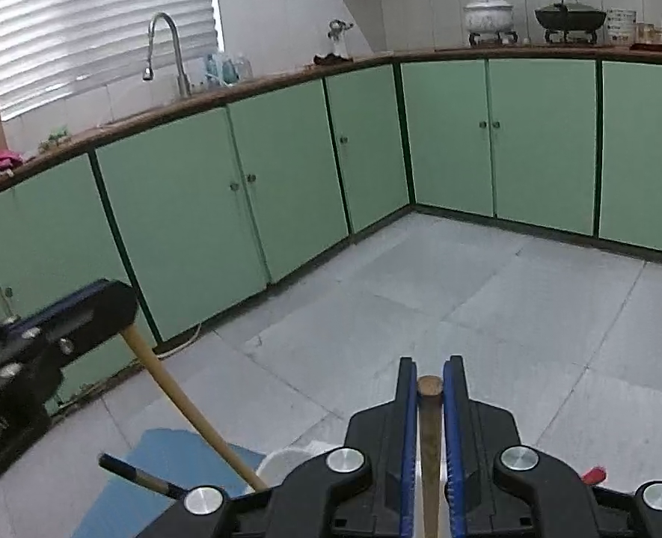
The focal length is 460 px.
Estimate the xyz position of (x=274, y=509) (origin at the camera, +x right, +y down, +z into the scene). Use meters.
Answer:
(-0.011, 0.039, 0.067)

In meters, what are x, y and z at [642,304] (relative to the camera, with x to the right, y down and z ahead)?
(1.003, 0.126, 1.248)

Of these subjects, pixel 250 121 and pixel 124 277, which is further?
pixel 250 121

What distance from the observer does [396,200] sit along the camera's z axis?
2.189m

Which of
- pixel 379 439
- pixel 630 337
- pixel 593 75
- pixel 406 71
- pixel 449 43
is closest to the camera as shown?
pixel 379 439

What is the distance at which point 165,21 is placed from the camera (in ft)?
5.297

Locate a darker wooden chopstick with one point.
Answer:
[428,461]

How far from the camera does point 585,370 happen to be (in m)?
1.083

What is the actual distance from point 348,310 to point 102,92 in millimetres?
1345

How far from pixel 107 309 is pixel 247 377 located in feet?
4.222

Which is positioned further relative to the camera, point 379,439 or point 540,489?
point 379,439

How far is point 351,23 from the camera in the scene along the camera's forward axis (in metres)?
2.380

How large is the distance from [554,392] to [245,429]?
826 millimetres

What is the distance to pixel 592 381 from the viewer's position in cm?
104.4

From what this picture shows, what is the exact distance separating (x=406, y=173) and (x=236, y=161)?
3.131 ft

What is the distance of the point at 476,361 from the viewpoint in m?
1.234

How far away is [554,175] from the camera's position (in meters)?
1.615

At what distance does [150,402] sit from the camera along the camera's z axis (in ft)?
4.451
